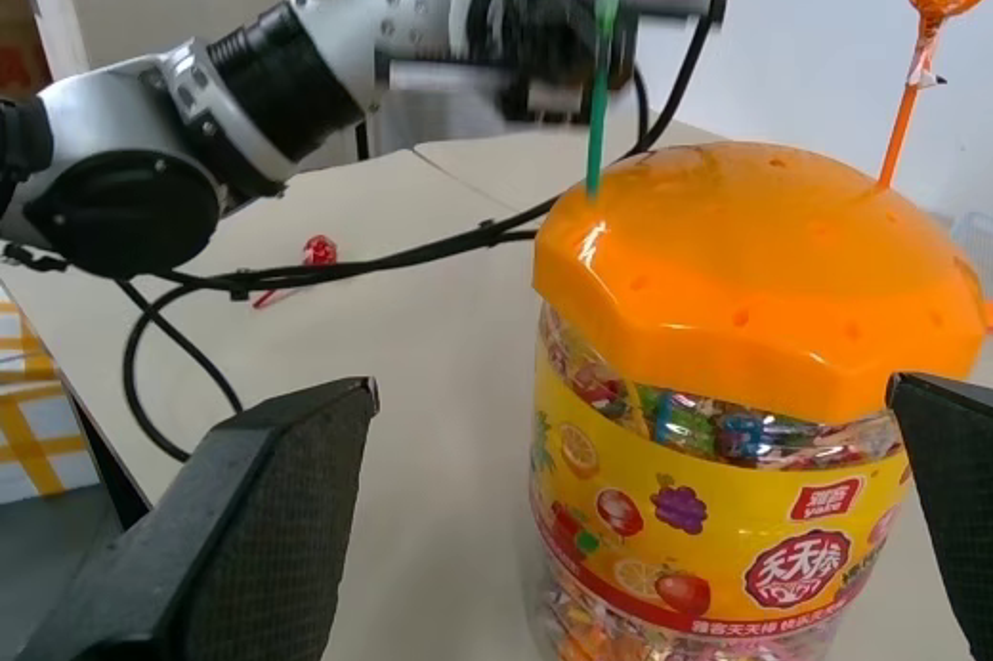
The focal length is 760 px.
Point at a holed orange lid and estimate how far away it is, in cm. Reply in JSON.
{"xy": [757, 277], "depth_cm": 20.0}
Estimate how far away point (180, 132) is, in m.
0.302
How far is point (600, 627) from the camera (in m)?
0.282
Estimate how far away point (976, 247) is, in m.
0.682
